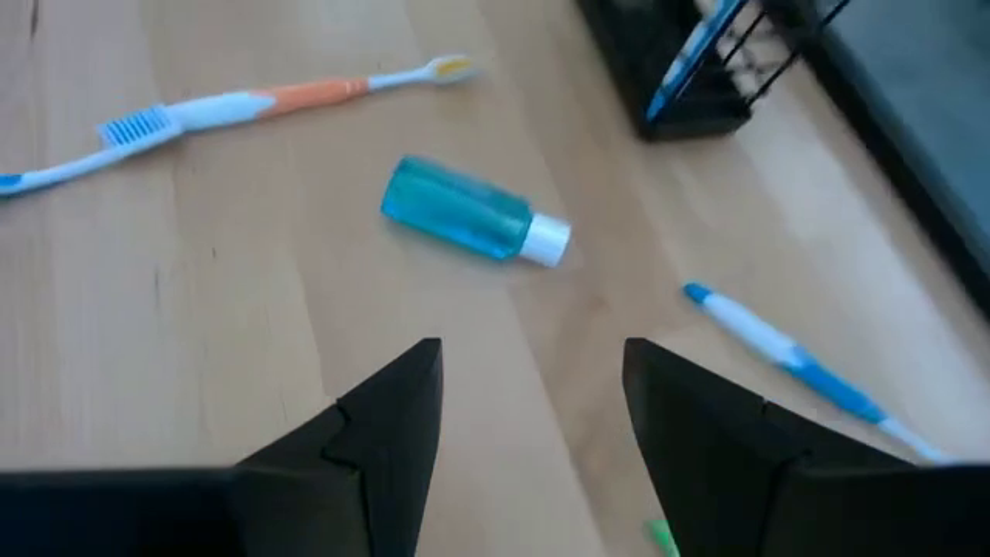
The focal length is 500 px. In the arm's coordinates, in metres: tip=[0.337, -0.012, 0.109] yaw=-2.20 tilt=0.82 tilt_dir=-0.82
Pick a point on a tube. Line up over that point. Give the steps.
Tube: at (472, 212)
Where the gripper would land: (462, 433)
Error right in the image ≈ -0.001 m
Error up in the image ≈ 0.100 m
Image right, in the arm's axes = (cos(yaw), sin(yaw)) = (cos(-2.20), sin(-2.20)) = (-0.589, -0.808)
Image up, in the arm's axes = (-sin(yaw), cos(yaw)) = (0.808, -0.589)
Move = error right × image right + error up × image up = -0.001 × (-0.589, -0.808) + 0.100 × (0.808, -0.589) = (0.081, -0.058) m
Target = tip + move = (0.337, -0.012) + (0.081, -0.058) = (0.418, -0.070) m
Length of the move = √(0.081² + (-0.058)²) = 0.100 m
Lined up already (within 0.02 m)? 0.100 ≥ 0.02, so no
